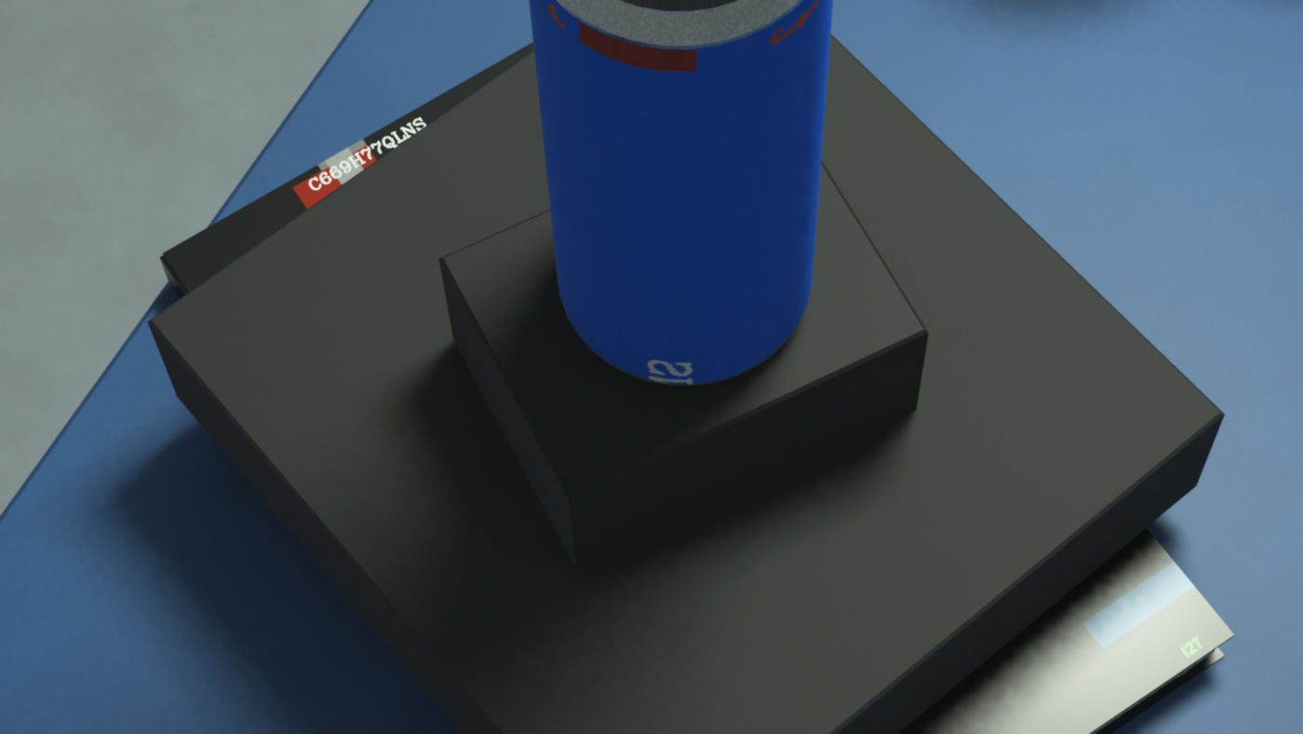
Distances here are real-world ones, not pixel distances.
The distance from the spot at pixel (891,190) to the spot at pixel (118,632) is 207 mm.
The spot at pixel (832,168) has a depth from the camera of 631 mm.
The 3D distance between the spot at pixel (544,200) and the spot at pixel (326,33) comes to 937 mm.
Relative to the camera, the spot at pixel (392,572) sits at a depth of 588 mm.
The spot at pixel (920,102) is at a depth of 702 mm.
